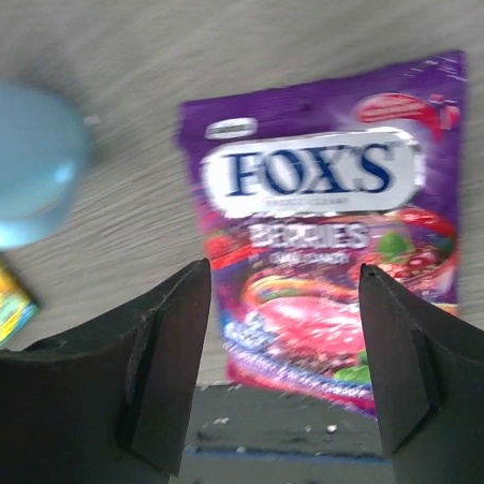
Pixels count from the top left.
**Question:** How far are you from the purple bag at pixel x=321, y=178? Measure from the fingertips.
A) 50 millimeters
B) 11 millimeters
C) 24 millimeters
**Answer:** A

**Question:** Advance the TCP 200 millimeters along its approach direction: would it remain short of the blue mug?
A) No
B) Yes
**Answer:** A

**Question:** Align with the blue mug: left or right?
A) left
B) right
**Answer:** A

